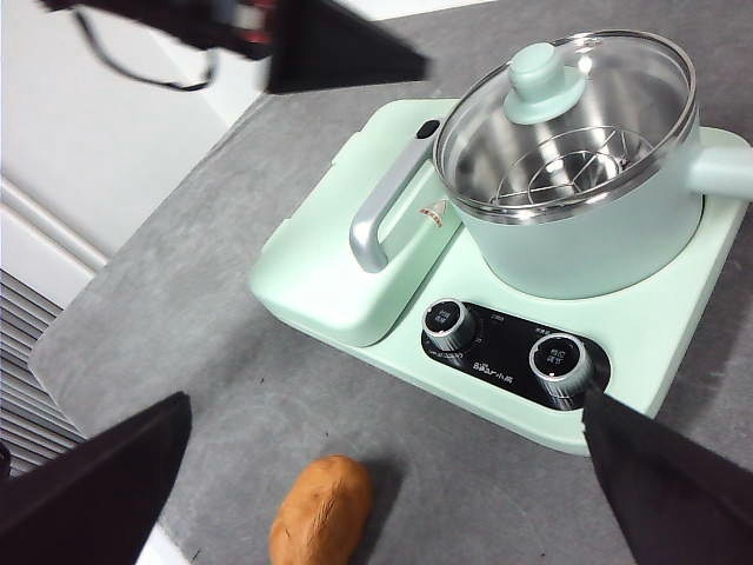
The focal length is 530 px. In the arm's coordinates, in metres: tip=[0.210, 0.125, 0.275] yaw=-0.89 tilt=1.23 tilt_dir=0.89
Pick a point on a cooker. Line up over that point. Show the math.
Cooker: pixel (565, 241)
Going straight down, the gripper lands: below the picture
Error right in the picture ≈ 0.046 m
Error up in the picture ≈ 0.167 m
Picture right, in the arm's axes = (cos(yaw), sin(yaw)) = (cos(-0.89), sin(-0.89)) = (0.629, -0.777)
Picture up, in the arm's axes = (-sin(yaw), cos(yaw)) = (0.777, 0.629)
Move = error right * picture right + error up * picture up = 0.046 * (0.629, -0.777) + 0.167 * (0.777, 0.629) = (0.159, 0.069) m
Goal = tip + move = (0.210, 0.125) + (0.159, 0.069) = (0.369, 0.194) m
Distance to move = sqrt(0.159^2 + 0.069^2) = 0.173 m
Lined up before moving (within 0.02 m)? 0.173 >= 0.02, so no
